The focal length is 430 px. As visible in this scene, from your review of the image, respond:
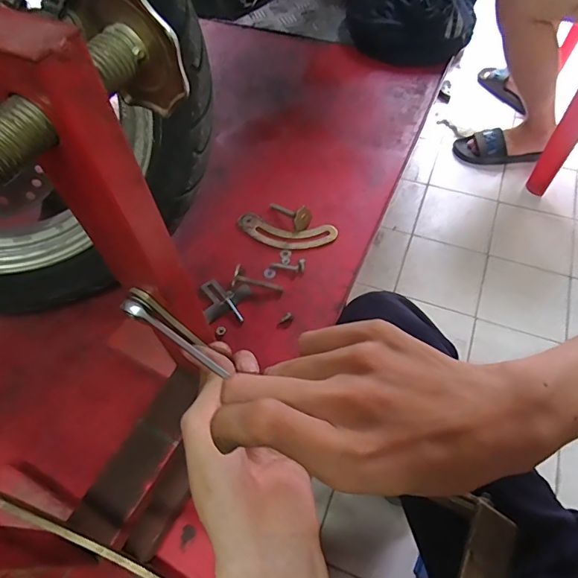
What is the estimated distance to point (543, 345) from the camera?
3.254 feet

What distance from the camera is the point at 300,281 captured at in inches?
21.05

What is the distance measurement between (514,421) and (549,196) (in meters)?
1.277

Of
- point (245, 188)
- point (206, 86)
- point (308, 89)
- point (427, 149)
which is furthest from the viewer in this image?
point (427, 149)

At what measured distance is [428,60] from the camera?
0.766 m

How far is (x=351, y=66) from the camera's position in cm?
79.6

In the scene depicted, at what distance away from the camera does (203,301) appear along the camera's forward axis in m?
0.530

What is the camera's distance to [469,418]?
188 mm

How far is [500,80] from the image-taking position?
1.509 m

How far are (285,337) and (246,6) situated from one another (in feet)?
1.289

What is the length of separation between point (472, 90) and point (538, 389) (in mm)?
1628

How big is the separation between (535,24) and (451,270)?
1.985 feet

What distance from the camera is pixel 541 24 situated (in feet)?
3.292

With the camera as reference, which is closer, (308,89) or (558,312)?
(308,89)

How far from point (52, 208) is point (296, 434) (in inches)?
21.52

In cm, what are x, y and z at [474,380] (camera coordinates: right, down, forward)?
(8.7, 4.3, 20.2)

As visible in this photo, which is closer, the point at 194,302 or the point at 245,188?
the point at 194,302

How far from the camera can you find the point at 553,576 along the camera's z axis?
1.350 ft

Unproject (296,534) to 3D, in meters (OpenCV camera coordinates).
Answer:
(0.003, 0.120, 0.211)

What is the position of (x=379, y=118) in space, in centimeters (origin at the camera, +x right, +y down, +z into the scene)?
(15.0, -28.3, 71.4)

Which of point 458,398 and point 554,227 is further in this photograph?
point 554,227

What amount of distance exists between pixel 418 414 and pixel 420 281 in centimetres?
96.4

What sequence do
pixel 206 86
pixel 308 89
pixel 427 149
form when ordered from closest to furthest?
1. pixel 206 86
2. pixel 308 89
3. pixel 427 149
